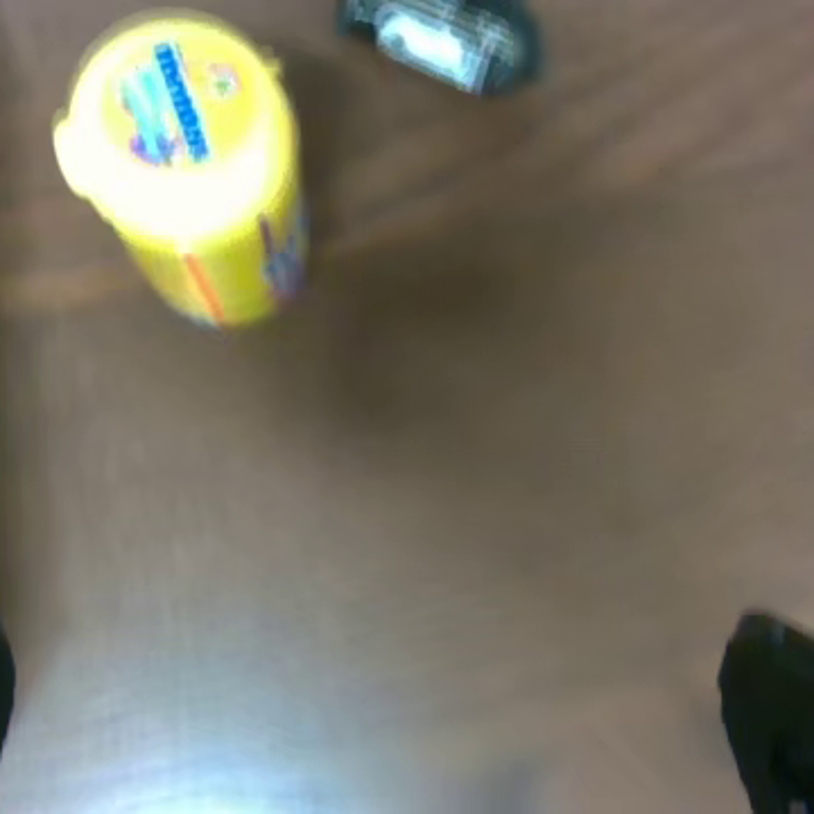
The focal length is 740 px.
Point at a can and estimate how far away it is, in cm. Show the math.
Location: (175, 134)
Edges: (117, 233), (286, 93)
Apparent size = sqrt((286 - 117)**2 + (233 - 93)**2) = 219 px
True size ~ 5.4 cm
Distance = focal length * true size / apparent size = 740 * 5.4 / 219 = 18.2 cm
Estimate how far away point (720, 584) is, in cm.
24.7
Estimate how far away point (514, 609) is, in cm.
24.4
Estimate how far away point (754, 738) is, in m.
0.09
